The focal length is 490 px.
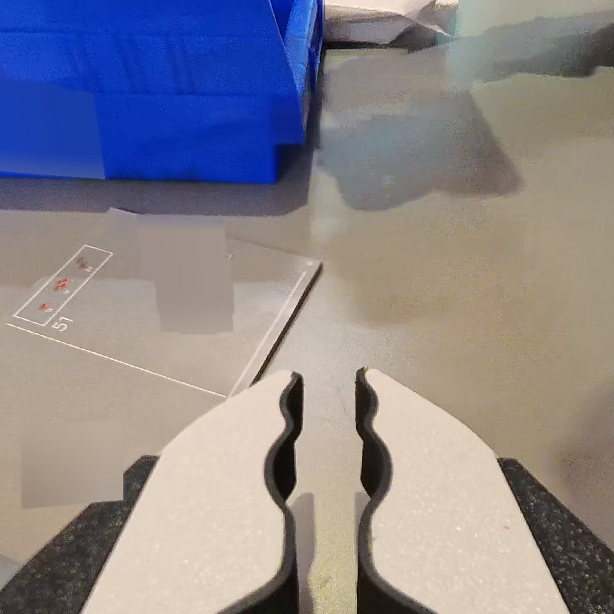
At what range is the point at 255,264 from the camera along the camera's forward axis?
0.262 m

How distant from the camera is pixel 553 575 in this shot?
2.45 inches

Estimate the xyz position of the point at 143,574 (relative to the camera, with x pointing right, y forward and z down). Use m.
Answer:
(-0.024, 0.065, 0.039)

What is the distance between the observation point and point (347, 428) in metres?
0.193

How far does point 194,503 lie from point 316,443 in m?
0.115

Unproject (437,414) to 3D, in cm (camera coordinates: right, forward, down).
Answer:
(2.9, 10.2, 2.5)

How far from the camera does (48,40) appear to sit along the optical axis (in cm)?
26.5

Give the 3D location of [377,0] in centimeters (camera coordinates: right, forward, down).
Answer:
(5.6, 43.2, -21.9)

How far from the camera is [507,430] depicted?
0.188 metres

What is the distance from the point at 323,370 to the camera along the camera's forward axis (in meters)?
0.215

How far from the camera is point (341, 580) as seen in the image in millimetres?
149

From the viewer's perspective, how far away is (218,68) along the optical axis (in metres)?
0.266

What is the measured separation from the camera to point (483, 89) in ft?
1.284
